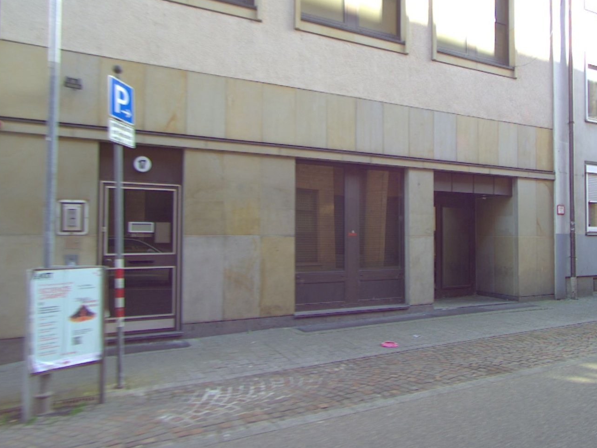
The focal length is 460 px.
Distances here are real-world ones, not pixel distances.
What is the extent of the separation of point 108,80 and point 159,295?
4.65 metres

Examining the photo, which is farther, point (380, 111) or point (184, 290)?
point (380, 111)

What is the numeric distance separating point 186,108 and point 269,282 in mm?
2925

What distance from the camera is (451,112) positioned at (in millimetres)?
9254

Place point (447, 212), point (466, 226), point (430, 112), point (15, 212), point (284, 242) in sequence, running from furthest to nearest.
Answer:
point (447, 212), point (466, 226), point (430, 112), point (284, 242), point (15, 212)

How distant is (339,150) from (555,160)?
19.4 feet

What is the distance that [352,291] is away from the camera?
27.4 ft

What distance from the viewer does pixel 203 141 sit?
7040 millimetres

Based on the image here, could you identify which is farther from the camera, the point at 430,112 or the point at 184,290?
the point at 430,112

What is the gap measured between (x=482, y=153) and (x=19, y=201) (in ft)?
27.6

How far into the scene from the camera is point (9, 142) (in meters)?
6.01

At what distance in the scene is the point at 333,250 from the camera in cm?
863

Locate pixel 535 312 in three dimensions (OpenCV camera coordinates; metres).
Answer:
(4.55, 1.63, 8.62)

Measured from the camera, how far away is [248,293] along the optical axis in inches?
290

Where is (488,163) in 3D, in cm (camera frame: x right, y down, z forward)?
(407, -126, 962)

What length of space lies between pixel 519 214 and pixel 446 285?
7.41 ft

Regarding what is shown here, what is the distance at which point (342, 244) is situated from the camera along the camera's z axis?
8.25 meters

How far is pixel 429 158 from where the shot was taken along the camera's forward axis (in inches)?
353

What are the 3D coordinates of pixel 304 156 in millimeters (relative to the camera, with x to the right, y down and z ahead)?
(109, -1132, 7929)

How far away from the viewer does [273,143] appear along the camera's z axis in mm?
7524

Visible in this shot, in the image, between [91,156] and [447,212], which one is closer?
[91,156]

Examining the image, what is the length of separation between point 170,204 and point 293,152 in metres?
2.16

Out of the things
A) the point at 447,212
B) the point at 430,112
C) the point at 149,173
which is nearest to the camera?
the point at 149,173
